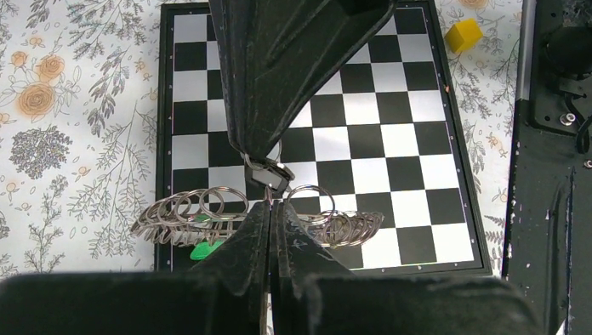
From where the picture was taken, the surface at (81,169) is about 36.9 cm away.
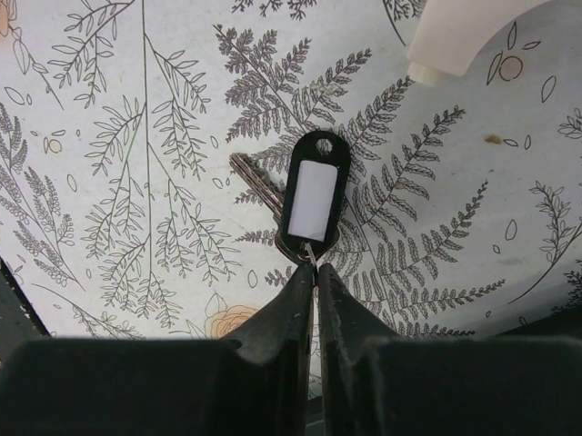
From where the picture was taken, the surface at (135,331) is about 20.8 cm away.
